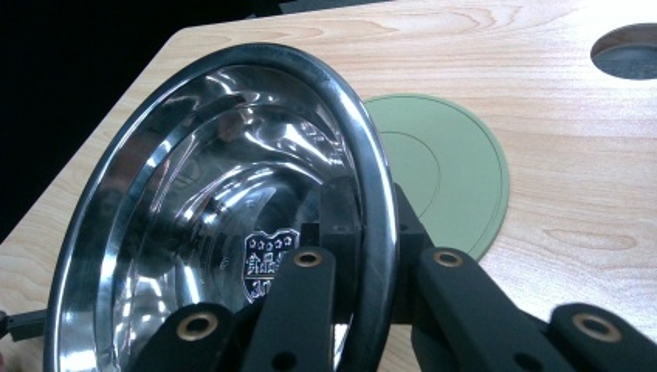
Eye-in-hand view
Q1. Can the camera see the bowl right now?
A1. yes

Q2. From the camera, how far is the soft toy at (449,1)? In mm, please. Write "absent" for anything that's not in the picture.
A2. absent

